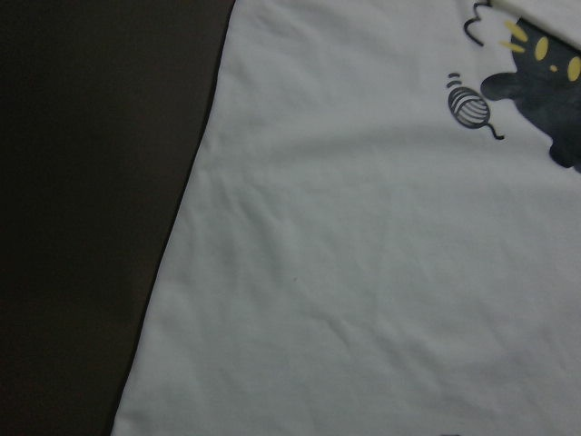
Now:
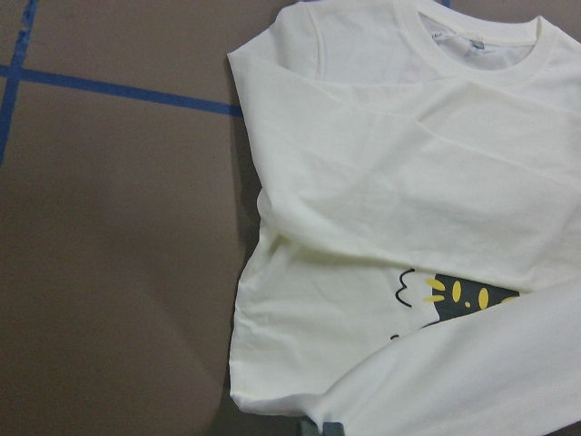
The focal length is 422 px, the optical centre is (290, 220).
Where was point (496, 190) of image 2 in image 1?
out of view
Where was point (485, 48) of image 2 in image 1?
out of view
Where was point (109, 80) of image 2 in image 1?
out of view
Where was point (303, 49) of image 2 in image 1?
out of view
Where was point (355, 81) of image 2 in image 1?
out of view
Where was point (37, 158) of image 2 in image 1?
out of view
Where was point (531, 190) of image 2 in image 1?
out of view
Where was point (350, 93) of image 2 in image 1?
out of view
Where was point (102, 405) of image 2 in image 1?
out of view
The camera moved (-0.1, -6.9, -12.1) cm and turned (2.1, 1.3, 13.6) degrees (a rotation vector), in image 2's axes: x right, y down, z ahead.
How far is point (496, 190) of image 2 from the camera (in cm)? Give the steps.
Same point in image 1: out of view, so can't triangulate
Depth ≈ 42.9 cm
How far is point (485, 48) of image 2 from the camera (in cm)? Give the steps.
Same point in image 1: out of view, so can't triangulate
Depth ≈ 45.9 cm
